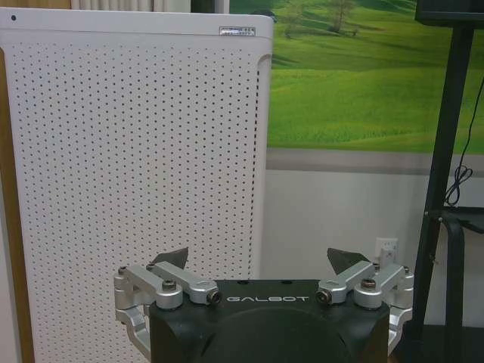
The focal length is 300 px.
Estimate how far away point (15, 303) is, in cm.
74.9
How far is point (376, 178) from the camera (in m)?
1.15
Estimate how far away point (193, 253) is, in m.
0.66
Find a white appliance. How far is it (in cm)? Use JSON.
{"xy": [137, 182], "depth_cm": 64.2}
